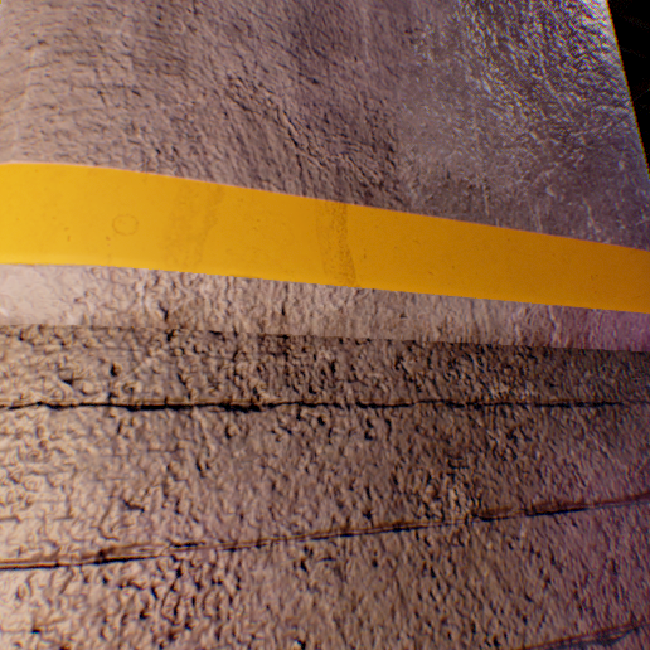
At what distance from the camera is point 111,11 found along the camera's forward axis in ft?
4.12

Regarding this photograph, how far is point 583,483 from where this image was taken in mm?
1695

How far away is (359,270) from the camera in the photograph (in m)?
1.42

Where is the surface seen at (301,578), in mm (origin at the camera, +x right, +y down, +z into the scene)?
(-74, 737, 1230)

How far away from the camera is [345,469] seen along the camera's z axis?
4.39 ft

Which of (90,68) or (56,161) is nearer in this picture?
(56,161)

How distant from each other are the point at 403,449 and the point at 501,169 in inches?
49.8

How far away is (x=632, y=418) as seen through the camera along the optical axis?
1.86 metres

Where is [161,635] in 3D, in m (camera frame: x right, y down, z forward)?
(-0.43, 0.80, 1.07)

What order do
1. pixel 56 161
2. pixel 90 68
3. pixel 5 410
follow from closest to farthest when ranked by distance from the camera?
pixel 5 410 < pixel 56 161 < pixel 90 68

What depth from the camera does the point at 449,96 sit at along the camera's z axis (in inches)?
68.9

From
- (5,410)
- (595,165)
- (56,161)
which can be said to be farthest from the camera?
(595,165)

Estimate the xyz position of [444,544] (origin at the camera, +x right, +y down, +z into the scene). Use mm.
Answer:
(387, 722, 1422)

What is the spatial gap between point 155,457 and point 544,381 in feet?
4.89

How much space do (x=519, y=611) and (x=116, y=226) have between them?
1.82 meters

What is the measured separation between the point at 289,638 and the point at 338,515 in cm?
34

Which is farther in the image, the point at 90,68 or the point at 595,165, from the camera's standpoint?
the point at 595,165

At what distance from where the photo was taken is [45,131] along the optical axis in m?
1.14

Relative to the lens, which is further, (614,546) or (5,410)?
(614,546)

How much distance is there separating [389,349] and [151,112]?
1141 millimetres

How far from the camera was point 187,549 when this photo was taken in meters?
1.13

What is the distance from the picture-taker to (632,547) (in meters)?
1.73

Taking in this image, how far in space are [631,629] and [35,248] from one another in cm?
242
